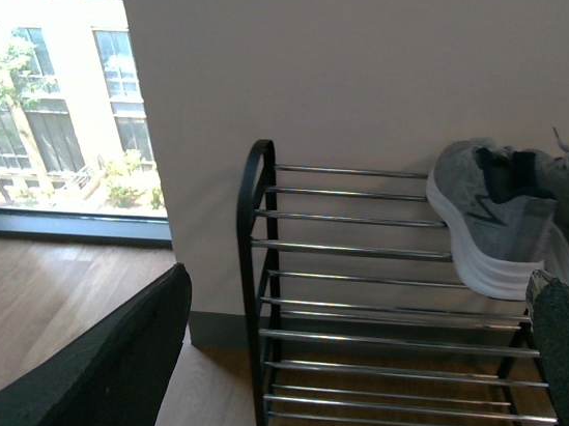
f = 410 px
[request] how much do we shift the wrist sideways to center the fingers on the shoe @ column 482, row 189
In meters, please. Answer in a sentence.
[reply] The horizontal offset in the image from the tool tip to the shoe @ column 482, row 189 is 0.140 meters to the right.
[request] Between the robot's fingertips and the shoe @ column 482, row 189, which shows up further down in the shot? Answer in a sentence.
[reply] The robot's fingertips are further down in the shot.
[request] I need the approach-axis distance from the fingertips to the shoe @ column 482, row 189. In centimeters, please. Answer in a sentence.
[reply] Looking down the gripper's axis, the fingertips are behind the shoe @ column 482, row 189 by 24.4 centimeters.
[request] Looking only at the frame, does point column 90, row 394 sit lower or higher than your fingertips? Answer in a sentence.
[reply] In the frame, point column 90, row 394 appears lower than the fingertips.
